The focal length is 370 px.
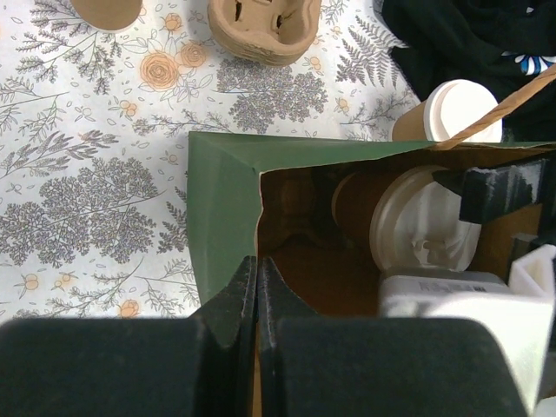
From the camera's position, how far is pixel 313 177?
1.289ft

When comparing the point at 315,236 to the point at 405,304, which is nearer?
the point at 405,304

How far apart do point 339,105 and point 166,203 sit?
0.768 feet

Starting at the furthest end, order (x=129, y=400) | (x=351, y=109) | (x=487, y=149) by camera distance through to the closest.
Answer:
(x=351, y=109), (x=487, y=149), (x=129, y=400)

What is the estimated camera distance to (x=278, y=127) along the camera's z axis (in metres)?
0.43

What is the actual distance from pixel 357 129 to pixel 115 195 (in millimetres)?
288

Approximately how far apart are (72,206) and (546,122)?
560mm

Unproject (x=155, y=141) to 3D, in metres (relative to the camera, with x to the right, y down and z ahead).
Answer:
(-0.128, -0.070, 0.386)

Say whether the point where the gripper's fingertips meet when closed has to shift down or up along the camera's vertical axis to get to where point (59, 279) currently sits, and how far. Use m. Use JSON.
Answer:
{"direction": "down", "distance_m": 0.048}

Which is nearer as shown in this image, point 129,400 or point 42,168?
point 129,400

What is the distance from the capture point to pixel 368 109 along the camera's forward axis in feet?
1.53

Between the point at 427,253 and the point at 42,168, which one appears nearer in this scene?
the point at 427,253

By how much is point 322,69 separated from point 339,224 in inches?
8.14

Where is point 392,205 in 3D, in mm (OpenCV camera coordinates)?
(77, -2, 256)

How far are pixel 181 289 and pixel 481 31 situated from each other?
446mm

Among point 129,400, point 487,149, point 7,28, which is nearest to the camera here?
point 129,400

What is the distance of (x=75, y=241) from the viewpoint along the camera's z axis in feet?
1.17

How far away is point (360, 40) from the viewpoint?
46.7 cm

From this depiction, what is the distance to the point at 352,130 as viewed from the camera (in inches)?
18.03

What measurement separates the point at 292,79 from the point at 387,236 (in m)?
0.25

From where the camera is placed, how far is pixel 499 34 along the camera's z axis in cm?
43.2

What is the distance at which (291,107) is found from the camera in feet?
1.43

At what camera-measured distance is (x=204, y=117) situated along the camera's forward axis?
402mm

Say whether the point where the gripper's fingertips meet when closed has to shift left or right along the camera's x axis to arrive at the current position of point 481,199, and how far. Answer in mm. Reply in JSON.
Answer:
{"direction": "right", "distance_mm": 87}

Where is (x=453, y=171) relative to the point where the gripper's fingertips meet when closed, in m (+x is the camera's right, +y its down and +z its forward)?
(0.111, -0.042, 0.076)

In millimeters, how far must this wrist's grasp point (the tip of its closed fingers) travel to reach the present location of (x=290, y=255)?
218

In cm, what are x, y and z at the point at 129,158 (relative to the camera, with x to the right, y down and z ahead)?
(-15.3, -5.1, 37.6)
